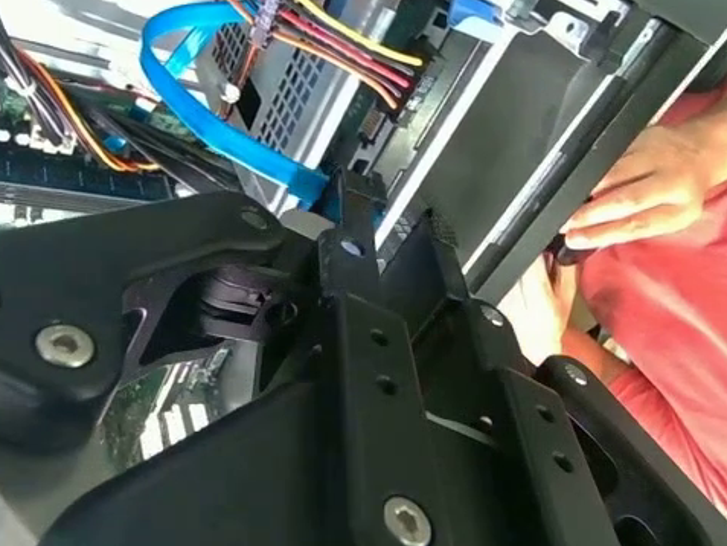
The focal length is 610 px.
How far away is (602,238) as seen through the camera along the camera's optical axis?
1.604ft

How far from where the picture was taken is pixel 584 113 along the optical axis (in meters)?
0.212

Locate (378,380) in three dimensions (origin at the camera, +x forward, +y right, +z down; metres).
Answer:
(0.086, 0.002, 0.015)

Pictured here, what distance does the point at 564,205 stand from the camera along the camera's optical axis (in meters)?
0.234

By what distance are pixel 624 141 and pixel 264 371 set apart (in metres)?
0.168

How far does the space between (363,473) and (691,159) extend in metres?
0.503

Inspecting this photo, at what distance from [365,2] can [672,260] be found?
0.654m

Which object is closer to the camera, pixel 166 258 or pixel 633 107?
pixel 166 258

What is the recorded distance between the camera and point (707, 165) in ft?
1.646

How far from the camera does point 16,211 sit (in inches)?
12.49

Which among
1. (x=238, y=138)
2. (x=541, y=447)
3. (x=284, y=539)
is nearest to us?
(x=284, y=539)

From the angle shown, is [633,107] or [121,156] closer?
[633,107]

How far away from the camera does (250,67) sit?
25.0 centimetres

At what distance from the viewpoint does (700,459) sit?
2.188 ft

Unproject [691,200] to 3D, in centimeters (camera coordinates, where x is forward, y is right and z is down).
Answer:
(47.8, 25.7, -5.7)

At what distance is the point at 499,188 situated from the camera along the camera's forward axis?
0.249m
